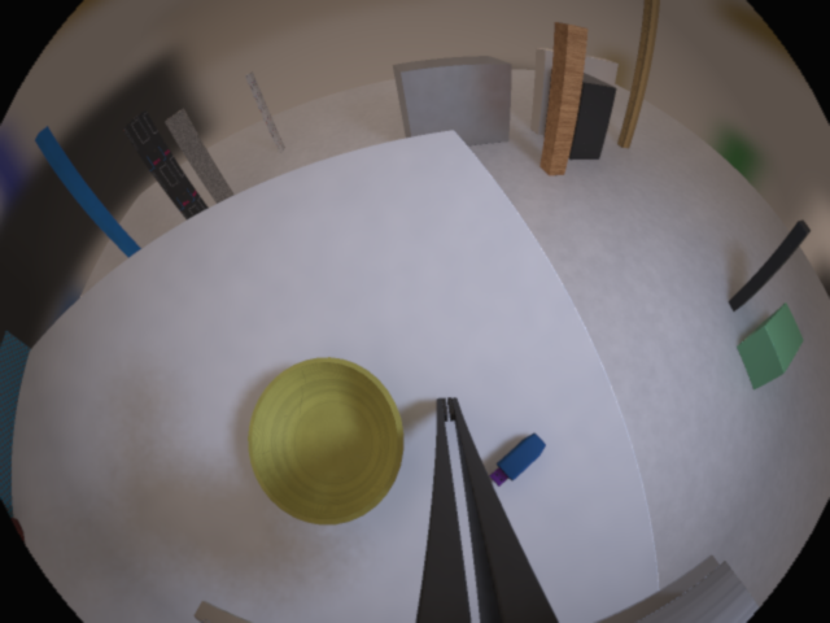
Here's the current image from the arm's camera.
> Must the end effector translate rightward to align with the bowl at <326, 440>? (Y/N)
N.
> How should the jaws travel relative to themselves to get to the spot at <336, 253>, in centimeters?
Left by 8.4 centimetres, up by 7.9 centimetres, forward by 9.0 centimetres.
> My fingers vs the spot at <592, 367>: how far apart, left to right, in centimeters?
Right by 9.1 centimetres.
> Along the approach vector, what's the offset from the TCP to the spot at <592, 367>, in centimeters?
0.6 centimetres.
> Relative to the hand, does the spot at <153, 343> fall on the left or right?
Left.
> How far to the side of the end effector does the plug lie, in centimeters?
Right by 3.6 centimetres.
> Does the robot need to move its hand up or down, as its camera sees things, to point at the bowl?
Down.
